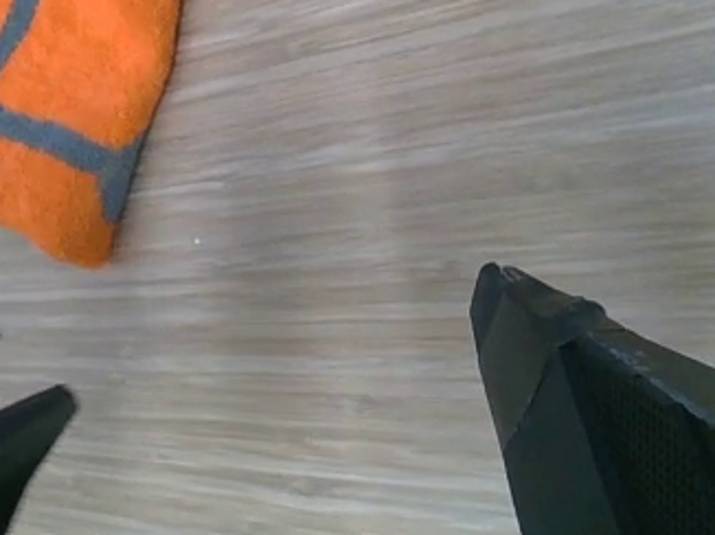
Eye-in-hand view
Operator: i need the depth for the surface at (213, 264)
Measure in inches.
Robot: 11.6 in
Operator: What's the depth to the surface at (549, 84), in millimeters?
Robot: 233 mm
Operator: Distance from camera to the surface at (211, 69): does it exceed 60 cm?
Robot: No
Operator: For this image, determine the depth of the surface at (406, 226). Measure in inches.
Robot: 10.2 in
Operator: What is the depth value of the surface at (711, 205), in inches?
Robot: 8.6 in
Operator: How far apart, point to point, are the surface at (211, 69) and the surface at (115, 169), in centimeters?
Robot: 5.0 cm
